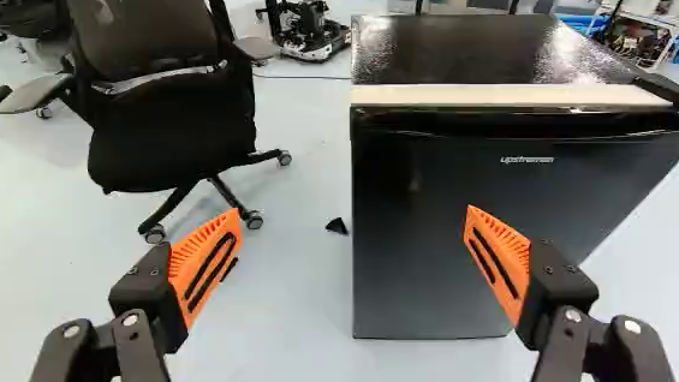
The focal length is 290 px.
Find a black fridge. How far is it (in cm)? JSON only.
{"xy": [511, 117], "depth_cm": 33.9}
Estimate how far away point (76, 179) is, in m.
1.402
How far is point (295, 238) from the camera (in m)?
1.130
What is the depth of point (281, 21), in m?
2.852
